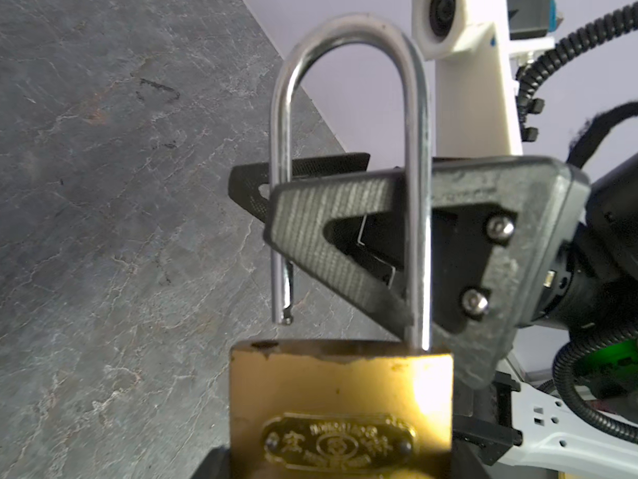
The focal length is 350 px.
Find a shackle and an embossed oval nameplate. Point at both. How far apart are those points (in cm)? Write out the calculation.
Shackle: pixel (348, 24), depth ≈ 9.3 cm
Embossed oval nameplate: pixel (358, 444), depth ≈ 8.1 cm
Offset in the image plane ≈ 9.8 cm
Depth offset = 9.3 - 8.1 = 1.2 cm
Straight-line distance = sqrt(offset in the image plane^2 + depth offset^2) = sqrt(9.8^2 + 1.2^2) = 9.9 cm
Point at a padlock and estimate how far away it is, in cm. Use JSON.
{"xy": [341, 409], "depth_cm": 8.3}
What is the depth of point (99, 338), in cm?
27.8
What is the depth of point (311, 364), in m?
0.08
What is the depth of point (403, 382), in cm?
8.3
